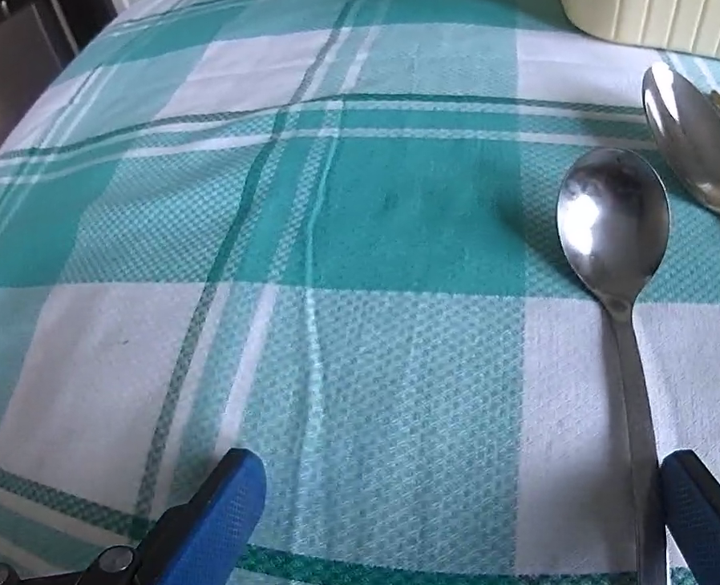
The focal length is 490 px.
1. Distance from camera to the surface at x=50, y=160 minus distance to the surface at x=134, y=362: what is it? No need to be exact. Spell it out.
Nine centimetres
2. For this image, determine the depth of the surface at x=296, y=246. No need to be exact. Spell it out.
Sixteen centimetres
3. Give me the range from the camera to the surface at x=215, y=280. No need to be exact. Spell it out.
Sixteen centimetres
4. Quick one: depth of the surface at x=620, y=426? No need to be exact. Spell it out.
Eleven centimetres
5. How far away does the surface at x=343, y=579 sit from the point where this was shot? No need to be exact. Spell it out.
Ten centimetres
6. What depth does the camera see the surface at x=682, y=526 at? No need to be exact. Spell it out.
Eight centimetres
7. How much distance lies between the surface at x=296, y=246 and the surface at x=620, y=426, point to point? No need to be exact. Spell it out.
Eleven centimetres
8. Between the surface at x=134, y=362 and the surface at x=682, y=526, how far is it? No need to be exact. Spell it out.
Sixteen centimetres
